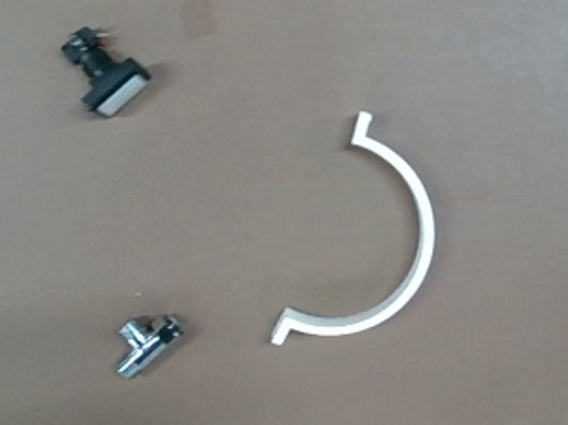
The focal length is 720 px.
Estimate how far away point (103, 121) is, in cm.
56.9
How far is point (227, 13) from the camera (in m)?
0.56
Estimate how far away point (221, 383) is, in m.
0.59
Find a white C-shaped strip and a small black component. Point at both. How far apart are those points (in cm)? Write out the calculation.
White C-shaped strip: pixel (292, 321), depth: about 56.9 cm
Small black component: pixel (117, 82), depth: about 54.5 cm
Offset in the image plane: about 22.7 cm
Depth offset = 56.9 - 54.5 = 2.4 cm
Distance = sqrt(offset in the image plane^2 + depth offset^2) = sqrt(22.7^2 + 2.4^2) = 22.8 cm
